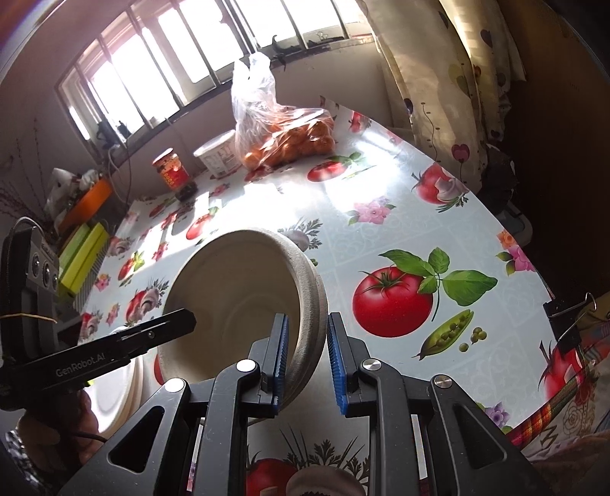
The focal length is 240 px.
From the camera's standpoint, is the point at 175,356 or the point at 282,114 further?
the point at 282,114

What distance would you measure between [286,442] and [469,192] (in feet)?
0.976

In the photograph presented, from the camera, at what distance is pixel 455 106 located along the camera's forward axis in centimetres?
32.1

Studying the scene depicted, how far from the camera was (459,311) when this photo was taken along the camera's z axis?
6.04 inches

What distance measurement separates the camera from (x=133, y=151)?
0.605m

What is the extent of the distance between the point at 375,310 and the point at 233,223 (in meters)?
0.265

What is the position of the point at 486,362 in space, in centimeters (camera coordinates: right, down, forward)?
(13.2, 7.4, 11.9)

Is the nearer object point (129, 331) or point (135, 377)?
point (129, 331)

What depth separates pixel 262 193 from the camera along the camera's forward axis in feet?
1.272

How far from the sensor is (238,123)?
419mm

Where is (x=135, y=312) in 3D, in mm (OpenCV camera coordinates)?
(-282, 88, 312)

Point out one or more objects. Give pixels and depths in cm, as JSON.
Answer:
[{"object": "bowl", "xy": [244, 290], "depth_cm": 17.8}]

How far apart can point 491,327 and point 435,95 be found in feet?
1.475

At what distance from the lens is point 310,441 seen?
0.132 m

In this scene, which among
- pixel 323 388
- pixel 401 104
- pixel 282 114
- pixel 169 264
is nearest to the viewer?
pixel 323 388

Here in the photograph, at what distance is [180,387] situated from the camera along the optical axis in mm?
64

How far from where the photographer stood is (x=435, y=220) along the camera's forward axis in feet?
0.720

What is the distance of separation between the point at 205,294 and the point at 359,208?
0.646ft
